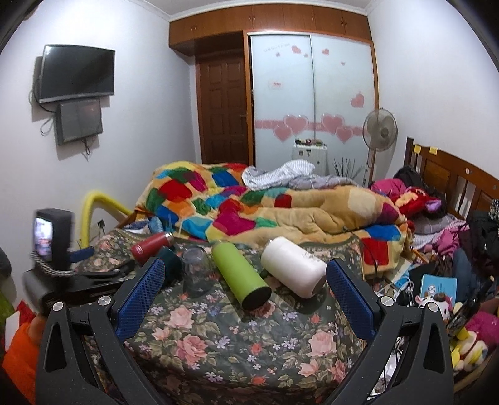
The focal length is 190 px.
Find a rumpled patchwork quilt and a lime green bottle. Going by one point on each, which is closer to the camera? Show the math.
Rumpled patchwork quilt: pixel (249, 209), depth ≈ 88.5 cm
Lime green bottle: pixel (240, 269), depth ≈ 36.9 cm
Comparison: 36.9 < 88.5
Closer: lime green bottle
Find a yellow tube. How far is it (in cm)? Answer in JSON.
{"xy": [90, 206], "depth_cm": 111.4}
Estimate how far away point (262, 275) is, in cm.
42.4
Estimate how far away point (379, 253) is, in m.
0.544
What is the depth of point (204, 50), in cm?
213.7
